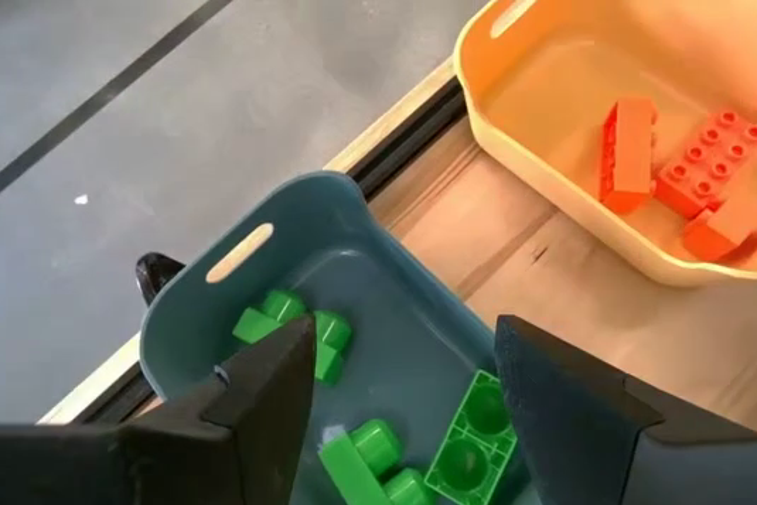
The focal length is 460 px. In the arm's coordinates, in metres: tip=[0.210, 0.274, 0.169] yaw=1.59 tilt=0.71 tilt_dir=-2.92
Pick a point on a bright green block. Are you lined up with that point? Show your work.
Bright green block: pixel (476, 450)
Spot straight below the gripper: (441, 390)
Offset right in the picture ≈ 0.017 m
Offset up in the picture ≈ -0.032 m
Picture right, in the arm's axes = (cos(yaw), sin(yaw)) = (cos(1.59), sin(1.59)) = (-0.019, 1.000)
Picture up, in the arm's axes = (-sin(yaw), cos(yaw)) = (-1.000, -0.019)
Move = offset right * picture right + offset up * picture up = 0.017 * (-0.019, 1.000) + (-0.032) * (-1.000, -0.019) = (0.032, 0.018) m
New position = tip + move = (0.210, 0.274) + (0.032, 0.018) = (0.242, 0.292) m
Distance to move = sqrt(0.032^2 + 0.018^2) = 0.037 m
Lined up (within 0.02 m)? 0.037 >= 0.02, so no
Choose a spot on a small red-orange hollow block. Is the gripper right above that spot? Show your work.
Small red-orange hollow block: pixel (627, 146)
Spot straight below the gripper: (441, 390)
Offset right in the picture ≈ 0.119 m
Offset up in the picture ≈ 0.136 m
Picture right, in the arm's axes = (cos(yaw), sin(yaw)) = (cos(1.59), sin(1.59)) = (-0.019, 1.000)
Picture up, in the arm's axes = (-sin(yaw), cos(yaw)) = (-1.000, -0.019)
Move = offset right * picture right + offset up * picture up = 0.119 * (-0.019, 1.000) + 0.136 * (-1.000, -0.019) = (-0.138, 0.116) m
New position = tip + move = (0.210, 0.274) + (-0.138, 0.116) = (0.072, 0.390) m
Distance to move = sqrt((-0.138)^2 + 0.116^2) = 0.180 m
Lined up (within 0.02 m)? 0.180 >= 0.02, so no
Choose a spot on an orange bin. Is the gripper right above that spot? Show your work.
Orange bin: pixel (555, 55)
Spot straight below the gripper: (441, 390)
Offset right in the picture ≈ 0.094 m
Offset up in the picture ≈ 0.230 m
Picture right, in the arm's axes = (cos(yaw), sin(yaw)) = (cos(1.59), sin(1.59)) = (-0.019, 1.000)
Picture up, in the arm's axes = (-sin(yaw), cos(yaw)) = (-1.000, -0.019)
Move = offset right * picture right + offset up * picture up = 0.094 * (-0.019, 1.000) + 0.230 * (-1.000, -0.019) = (-0.232, 0.090) m
New position = tip + move = (0.210, 0.274) + (-0.232, 0.090) = (-0.022, 0.364) m
Distance to move = sqrt((-0.232)^2 + 0.090^2) = 0.249 m
Lined up (within 0.02 m)? 0.249 >= 0.02, so no
